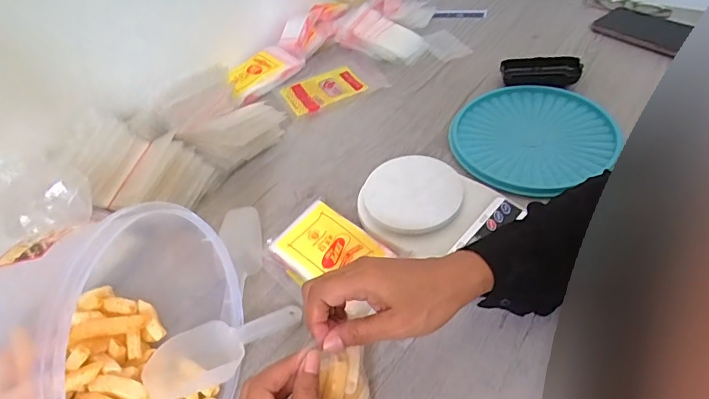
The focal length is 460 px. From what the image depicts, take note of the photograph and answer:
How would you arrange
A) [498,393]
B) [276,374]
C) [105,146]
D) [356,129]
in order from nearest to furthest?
[276,374] < [498,393] < [105,146] < [356,129]

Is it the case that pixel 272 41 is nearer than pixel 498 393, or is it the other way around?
pixel 498 393

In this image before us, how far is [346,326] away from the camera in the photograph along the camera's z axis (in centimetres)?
34.6

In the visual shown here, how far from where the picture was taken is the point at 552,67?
683 mm

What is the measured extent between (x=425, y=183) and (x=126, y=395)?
36.7 cm

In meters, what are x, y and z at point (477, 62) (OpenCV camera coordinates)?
(0.204, -0.227, 0.765)

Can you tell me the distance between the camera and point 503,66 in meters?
0.693

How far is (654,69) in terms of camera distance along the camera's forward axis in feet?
2.301

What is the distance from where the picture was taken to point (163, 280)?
49.9 centimetres

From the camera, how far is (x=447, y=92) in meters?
0.719

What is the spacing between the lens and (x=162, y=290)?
500 millimetres

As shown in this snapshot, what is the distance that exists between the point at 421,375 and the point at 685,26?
72.4 centimetres

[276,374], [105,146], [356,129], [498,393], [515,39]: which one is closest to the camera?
[276,374]

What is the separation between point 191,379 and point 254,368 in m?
0.060

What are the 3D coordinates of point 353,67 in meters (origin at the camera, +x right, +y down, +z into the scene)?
(-0.002, -0.223, 0.779)

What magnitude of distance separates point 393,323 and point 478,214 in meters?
0.215

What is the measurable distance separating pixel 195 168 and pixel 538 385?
1.517ft

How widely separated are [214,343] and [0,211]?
25.3cm

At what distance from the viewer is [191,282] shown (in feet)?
1.669

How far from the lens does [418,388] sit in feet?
1.365

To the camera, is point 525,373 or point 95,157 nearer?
point 525,373

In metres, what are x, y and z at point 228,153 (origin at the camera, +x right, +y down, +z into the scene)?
(-0.163, -0.059, 0.596)

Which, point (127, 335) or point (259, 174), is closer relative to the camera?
point (127, 335)
